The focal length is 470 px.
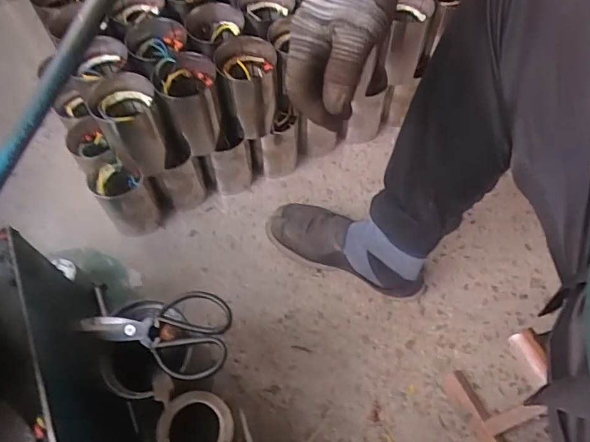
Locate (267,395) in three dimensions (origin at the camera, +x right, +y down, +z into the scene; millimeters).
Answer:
(-41, 262, 708)

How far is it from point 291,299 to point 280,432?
0.202 m

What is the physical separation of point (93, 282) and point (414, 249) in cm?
53.0

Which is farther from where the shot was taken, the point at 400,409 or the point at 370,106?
the point at 370,106

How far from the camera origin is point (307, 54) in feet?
1.248

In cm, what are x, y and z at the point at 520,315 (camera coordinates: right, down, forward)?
(36.3, 15.3, 76.1)

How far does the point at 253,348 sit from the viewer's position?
2.438 ft

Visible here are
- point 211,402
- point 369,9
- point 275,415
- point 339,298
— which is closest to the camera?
point 369,9

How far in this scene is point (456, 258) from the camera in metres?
0.817

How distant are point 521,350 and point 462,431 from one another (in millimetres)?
236

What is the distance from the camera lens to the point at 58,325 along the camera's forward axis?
560 millimetres

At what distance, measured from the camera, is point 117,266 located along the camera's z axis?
813 millimetres

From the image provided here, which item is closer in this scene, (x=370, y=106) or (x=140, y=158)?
(x=140, y=158)

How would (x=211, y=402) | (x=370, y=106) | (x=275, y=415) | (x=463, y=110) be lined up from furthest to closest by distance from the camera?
1. (x=370, y=106)
2. (x=275, y=415)
3. (x=211, y=402)
4. (x=463, y=110)

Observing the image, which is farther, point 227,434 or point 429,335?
point 429,335

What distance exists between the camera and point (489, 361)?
0.725m

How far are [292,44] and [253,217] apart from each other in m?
0.505

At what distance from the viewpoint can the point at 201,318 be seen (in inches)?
30.02

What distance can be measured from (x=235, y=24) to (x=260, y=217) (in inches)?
13.02

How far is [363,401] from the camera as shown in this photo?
0.703 meters

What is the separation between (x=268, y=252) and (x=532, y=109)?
51.0cm

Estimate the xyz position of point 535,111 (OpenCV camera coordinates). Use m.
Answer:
(0.211, -0.096, 0.413)

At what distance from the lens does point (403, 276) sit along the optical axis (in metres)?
0.718
